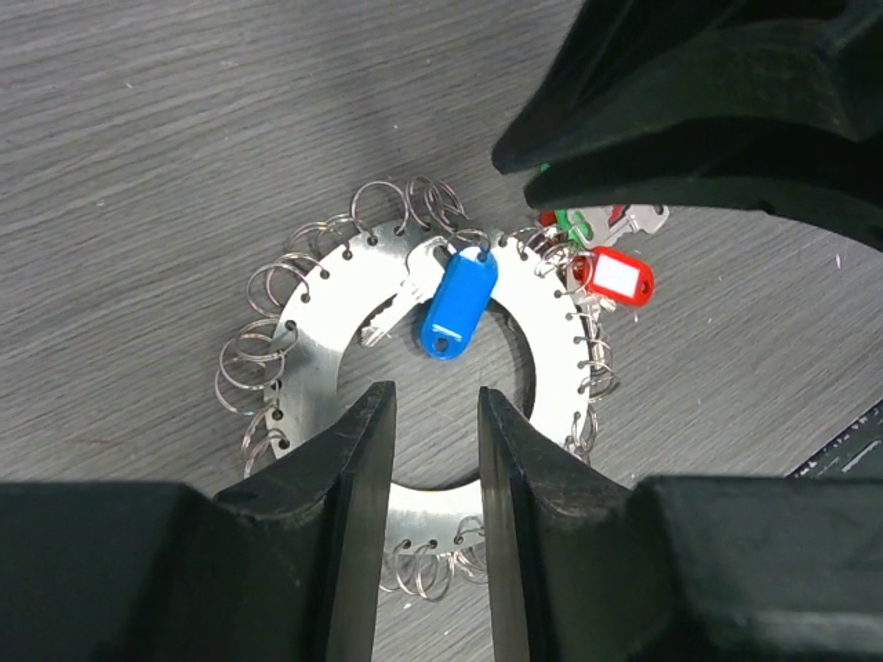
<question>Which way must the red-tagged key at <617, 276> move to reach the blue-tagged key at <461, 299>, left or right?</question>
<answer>left</answer>
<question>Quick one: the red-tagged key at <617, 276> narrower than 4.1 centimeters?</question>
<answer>yes</answer>
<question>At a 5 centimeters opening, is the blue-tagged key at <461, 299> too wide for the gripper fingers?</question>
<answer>no</answer>
